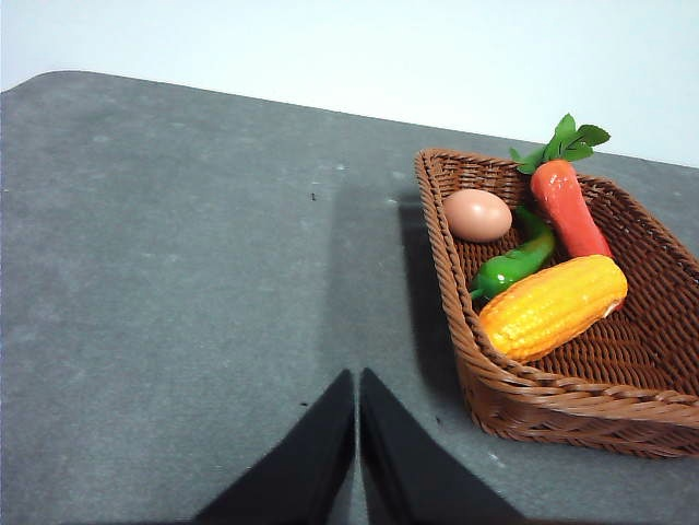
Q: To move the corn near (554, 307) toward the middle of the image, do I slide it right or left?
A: left
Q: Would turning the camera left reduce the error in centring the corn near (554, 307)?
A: no
